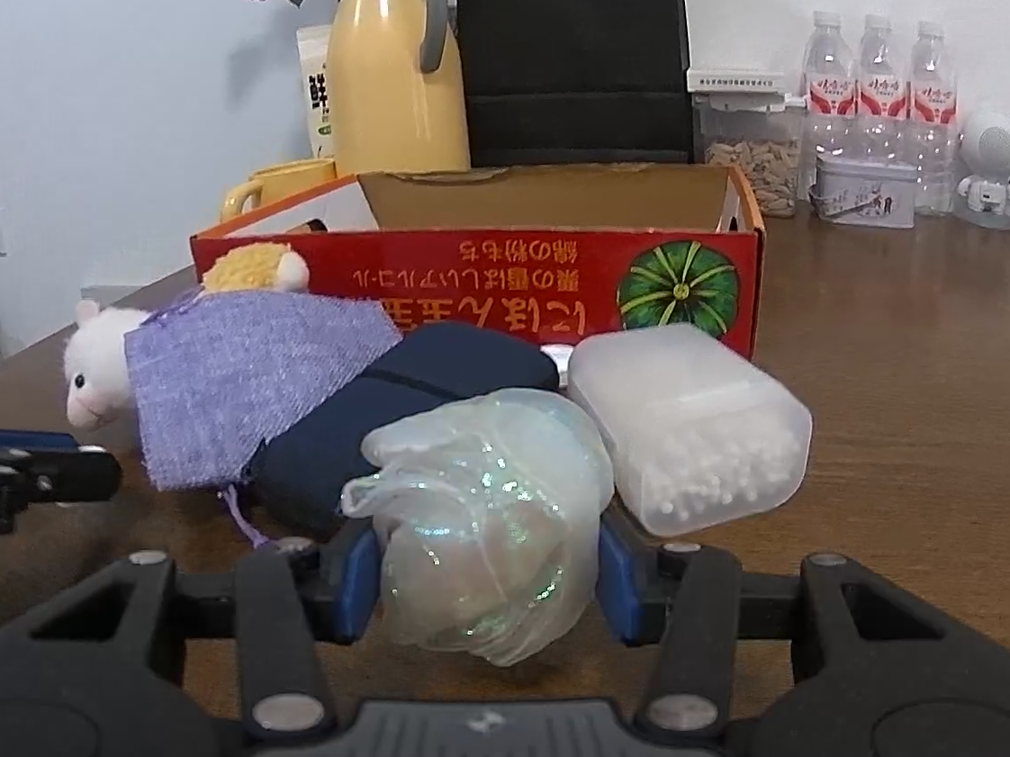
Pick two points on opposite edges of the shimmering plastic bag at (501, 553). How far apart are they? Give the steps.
True span ≈ 5.4 cm
Edge pixels: (445, 405), (538, 650)
Span in the image = √((538 − 445)² + (650 − 405)²) = 262 px
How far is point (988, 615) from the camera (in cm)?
15.1
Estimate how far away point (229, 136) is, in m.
0.98
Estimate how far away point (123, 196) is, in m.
1.12
